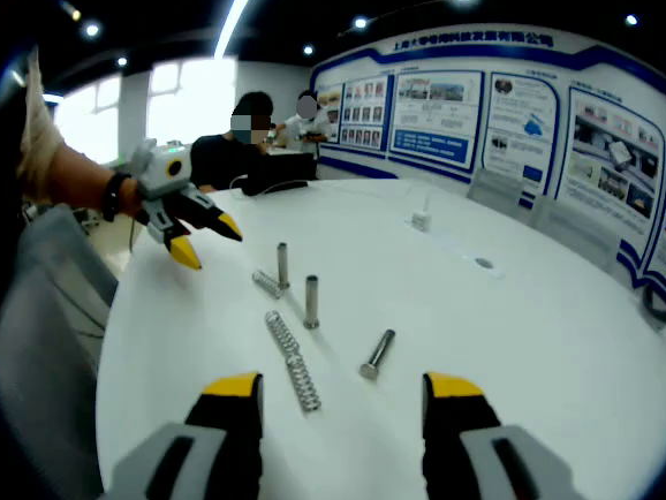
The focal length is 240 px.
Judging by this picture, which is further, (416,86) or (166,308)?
(416,86)

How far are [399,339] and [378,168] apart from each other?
3.118 meters

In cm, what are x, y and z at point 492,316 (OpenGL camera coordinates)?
(21.0, -8.6, -26.1)

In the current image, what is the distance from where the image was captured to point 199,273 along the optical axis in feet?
1.015

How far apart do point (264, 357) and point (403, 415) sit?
0.131 meters

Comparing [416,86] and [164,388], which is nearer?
[164,388]

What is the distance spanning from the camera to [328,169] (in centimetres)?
413.6

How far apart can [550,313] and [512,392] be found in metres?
0.206

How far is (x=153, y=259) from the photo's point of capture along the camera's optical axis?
13.00 inches

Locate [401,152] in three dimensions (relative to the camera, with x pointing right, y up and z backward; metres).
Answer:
(0.807, 1.176, -2.657)

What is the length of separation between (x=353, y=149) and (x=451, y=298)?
353.1cm

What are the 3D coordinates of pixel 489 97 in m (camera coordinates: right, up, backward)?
(1.363, 1.395, -1.506)

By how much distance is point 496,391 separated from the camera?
0.161 m

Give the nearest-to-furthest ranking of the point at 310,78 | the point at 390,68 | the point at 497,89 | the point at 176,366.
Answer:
1. the point at 176,366
2. the point at 497,89
3. the point at 390,68
4. the point at 310,78

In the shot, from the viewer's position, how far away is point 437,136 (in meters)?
2.156

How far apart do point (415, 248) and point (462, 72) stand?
238.9 centimetres

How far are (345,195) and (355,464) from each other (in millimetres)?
697

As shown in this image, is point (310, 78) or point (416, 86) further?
point (310, 78)

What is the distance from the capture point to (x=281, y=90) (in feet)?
12.992

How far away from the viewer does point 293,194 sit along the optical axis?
71.3 centimetres

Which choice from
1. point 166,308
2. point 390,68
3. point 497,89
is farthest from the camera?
point 390,68

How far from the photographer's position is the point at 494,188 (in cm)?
155.3

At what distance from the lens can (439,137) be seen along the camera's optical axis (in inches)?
84.00
